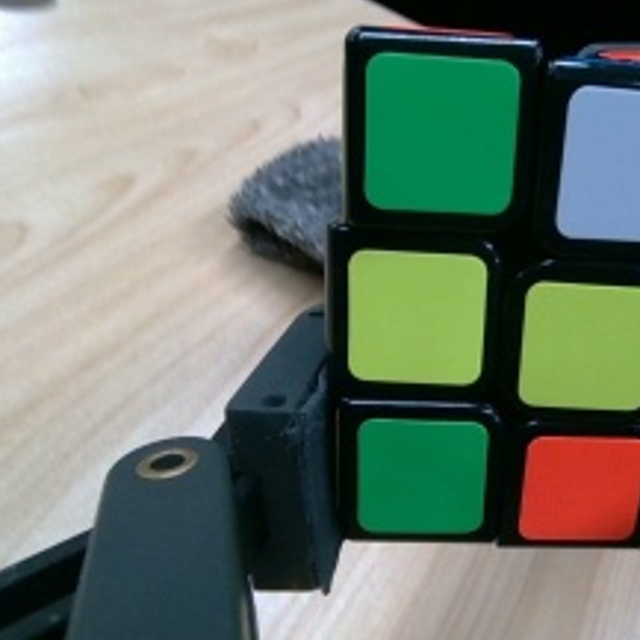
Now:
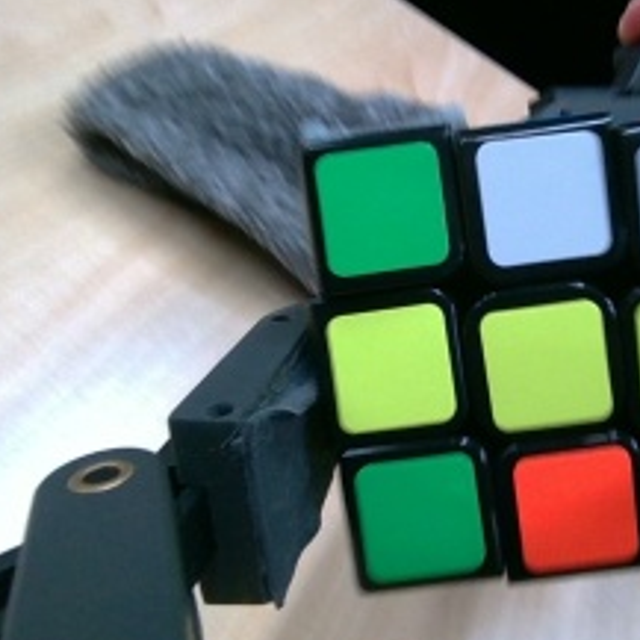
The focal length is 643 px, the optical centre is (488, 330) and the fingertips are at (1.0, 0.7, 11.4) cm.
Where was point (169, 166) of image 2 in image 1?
[311, 243]
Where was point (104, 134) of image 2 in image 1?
[257, 220]
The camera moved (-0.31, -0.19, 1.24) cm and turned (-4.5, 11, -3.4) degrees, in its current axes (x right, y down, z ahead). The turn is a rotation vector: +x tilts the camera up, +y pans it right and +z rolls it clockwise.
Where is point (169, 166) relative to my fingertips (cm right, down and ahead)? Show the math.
Same point in image 1: (311, 243)
Lens distortion: small
With the camera's turn undone = (311, 243) rotated by (4.5, -11, 3.4) degrees = (173, 167)
Parallax in x = 173 - 169 = 4 px, too small to triangulate
Depth ≈ 20.8 cm
Right of the camera = (x - centre x) · depth / focal length = (169 - 488) · 20.8 / 643 = -10.3 cm
Down from the camera = (y - centre y) · depth / focal length = (166 - 330) · 20.8 / 643 = -5.3 cm
Offset = (right, down, depth) - fingertips = (-10.3, -5.3, 20.8) - (1.0, 0.7, 11.4) = (-11.3, -6.0, 9.4) cm
Between the fingers? no
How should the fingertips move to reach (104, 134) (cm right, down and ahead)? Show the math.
Same point in image 1: (257, 220)
Lens distortion: small, but the shift is too small to rely on once the turn is undone
Depth ≈ 21.2 cm
Right of the camera = (x - centre x) · depth / focal length = (104 - 488) · 21.2 / 643 = -12.7 cm
Down from the camera = (y - centre y) · depth / focal length = (134 - 330) · 21.2 / 643 = -6.5 cm
Offset = (right, down, depth) - fingertips = (-12.7, -6.5, 21.2) - (1.0, 0.7, 11.4) = (-13.7, -7.2, 9.8) cm
Between the fingers? no
